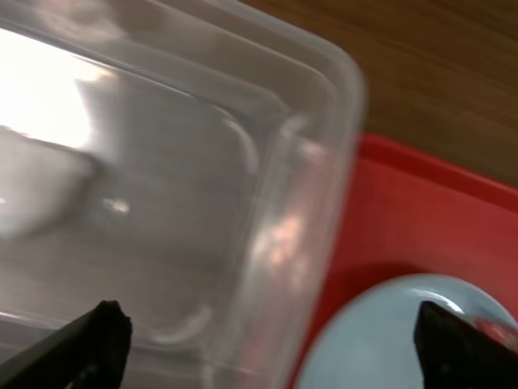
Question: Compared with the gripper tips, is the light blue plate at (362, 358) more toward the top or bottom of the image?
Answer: Bottom

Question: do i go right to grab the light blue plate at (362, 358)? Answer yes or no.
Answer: Yes

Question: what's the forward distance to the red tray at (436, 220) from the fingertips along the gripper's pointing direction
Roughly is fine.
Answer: 6 in

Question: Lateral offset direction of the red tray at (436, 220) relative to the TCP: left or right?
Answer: Right

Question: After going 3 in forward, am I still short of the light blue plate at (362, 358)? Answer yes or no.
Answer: Yes

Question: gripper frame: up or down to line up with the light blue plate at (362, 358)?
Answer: Down

